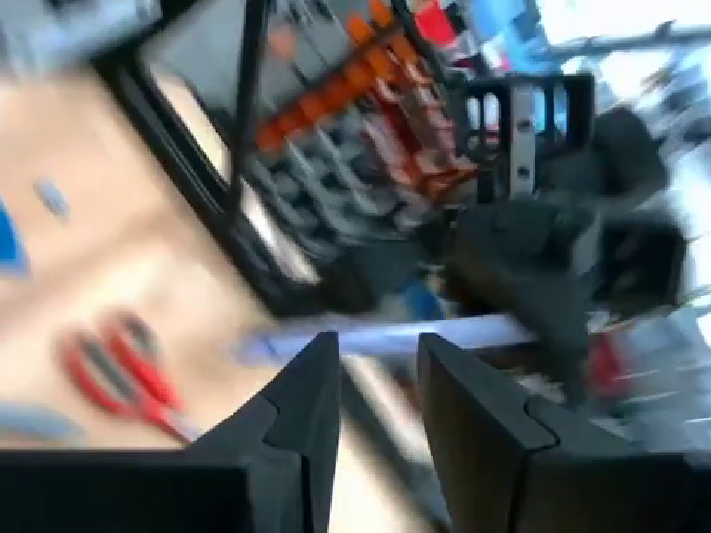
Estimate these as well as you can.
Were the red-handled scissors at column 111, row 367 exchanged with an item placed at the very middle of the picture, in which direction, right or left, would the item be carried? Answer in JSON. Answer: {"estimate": "left"}
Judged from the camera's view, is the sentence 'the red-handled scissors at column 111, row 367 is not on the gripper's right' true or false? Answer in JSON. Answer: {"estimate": "true"}
